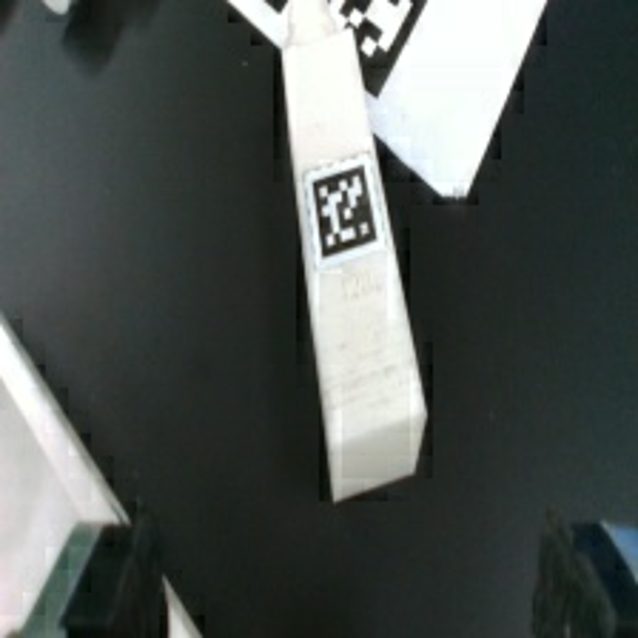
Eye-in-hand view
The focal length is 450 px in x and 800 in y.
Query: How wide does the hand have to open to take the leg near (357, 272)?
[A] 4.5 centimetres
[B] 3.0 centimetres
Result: [B]
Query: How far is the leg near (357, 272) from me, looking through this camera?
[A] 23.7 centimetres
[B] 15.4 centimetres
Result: [B]
